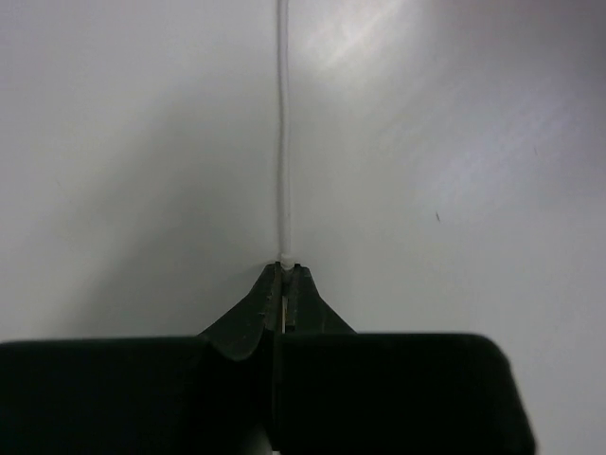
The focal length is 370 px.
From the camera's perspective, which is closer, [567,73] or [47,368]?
[47,368]

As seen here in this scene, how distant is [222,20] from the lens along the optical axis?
12.1 centimetres

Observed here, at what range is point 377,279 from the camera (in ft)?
0.506

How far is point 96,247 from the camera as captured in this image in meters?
0.143

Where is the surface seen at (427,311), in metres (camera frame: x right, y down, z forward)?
(0.052, 0.036, 0.160)

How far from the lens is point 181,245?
14.5 centimetres

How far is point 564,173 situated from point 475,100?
48 mm

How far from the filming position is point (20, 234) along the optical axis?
0.140 metres

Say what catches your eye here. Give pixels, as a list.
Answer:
- thin white cable (281, 124)

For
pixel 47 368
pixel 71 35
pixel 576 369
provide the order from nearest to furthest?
pixel 47 368
pixel 71 35
pixel 576 369

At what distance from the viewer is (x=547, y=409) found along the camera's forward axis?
182 millimetres

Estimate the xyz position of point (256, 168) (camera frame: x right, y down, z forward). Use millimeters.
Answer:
(-19, -22, 137)

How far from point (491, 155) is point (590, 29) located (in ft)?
0.169

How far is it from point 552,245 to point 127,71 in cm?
17.7

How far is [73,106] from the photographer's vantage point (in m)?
0.127

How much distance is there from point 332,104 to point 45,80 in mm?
97

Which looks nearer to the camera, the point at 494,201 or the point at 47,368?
the point at 47,368

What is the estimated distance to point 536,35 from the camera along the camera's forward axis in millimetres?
128
